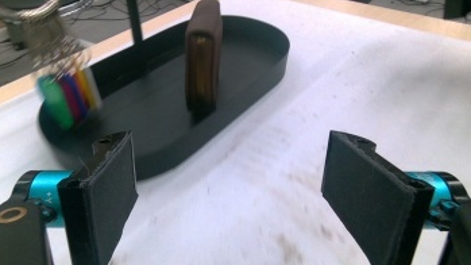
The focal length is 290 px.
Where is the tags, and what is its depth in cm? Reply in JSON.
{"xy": [66, 98], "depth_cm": 24.6}
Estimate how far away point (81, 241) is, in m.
0.073
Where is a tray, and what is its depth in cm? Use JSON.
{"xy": [255, 66], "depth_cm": 36.0}
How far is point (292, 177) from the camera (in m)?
0.237
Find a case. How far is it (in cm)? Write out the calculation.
Position in the image: (203, 52)
Opposite edges: (185, 59), (219, 59)
Size in pixels = 219 - 185 = 34 px
Physical size ≈ 3.0 cm
Distance = focal length · physical size / size in pixels = 290 · 3.0 / 34 = 25.6 cm
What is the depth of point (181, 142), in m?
0.238
